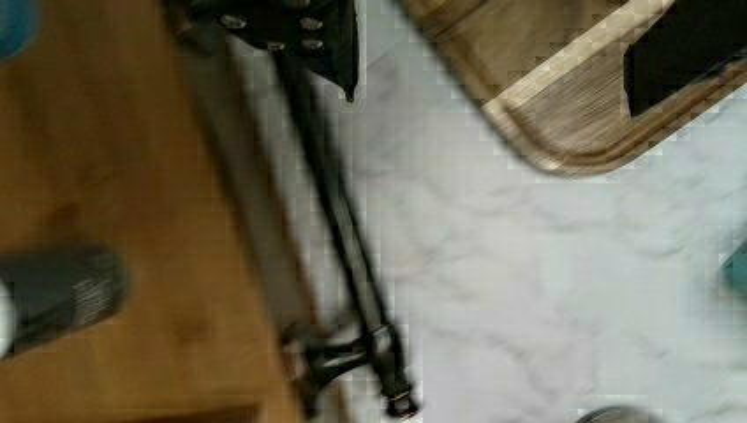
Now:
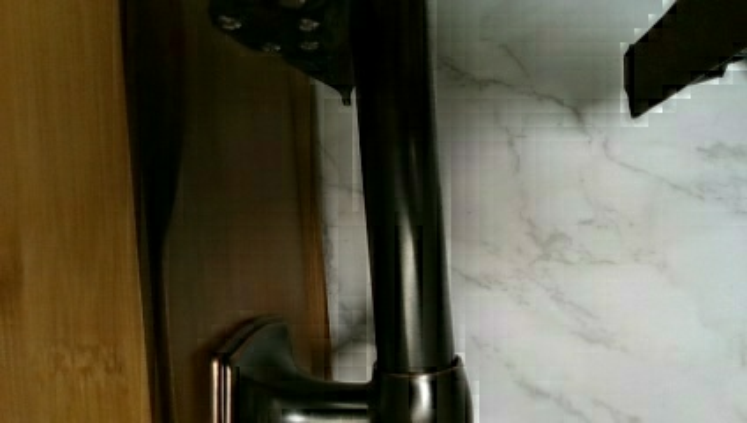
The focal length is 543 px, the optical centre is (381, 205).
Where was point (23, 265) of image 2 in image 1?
[207, 319]
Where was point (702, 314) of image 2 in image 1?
[514, 272]
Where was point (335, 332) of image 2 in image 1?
[324, 328]
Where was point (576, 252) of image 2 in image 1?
[446, 254]
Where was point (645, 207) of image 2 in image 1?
[475, 223]
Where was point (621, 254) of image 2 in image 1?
[468, 250]
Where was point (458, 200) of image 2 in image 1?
[378, 239]
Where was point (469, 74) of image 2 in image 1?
[369, 169]
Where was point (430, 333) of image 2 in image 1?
[377, 310]
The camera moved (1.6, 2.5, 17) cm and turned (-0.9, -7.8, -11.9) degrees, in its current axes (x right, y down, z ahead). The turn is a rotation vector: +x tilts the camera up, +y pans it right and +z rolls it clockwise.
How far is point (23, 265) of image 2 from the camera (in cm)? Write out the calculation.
Match in image 1: (207, 319)
Lens distortion: small
Without the rotation = (207, 319) rotated by (0.9, 7.8, 11.9) degrees = (268, 277)
Shift in x = 268 - 23 = 245 px
Pixels from centre = 268 - 381 = -113 px
Depth = (focal length * move right - pixels from centre * move ahead) / shift = (543 * 1.6 - (-113) * 17) / 245 = (868.8 - (-1921)) / 245 = 2789.8 / 245 = 11.4 cm
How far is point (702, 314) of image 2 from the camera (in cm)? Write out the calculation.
Match in image 1: (514, 272)
Lens distortion: small
Without the rotation = (514, 272) rotated by (0.9, 7.8, 11.9) degrees = (578, 301)
Shift in x = 578 - 702 = -124 px
Pixels from centre = 578 - 381 = 197 px
Depth = (focal length * move right - pixels from centre * move ahead) / shift = (543 * 1.6 - 197 * 17) / (-124) = (868.8 - 3349) / (-124) = -2480.2 / (-124) = 20.0 cm
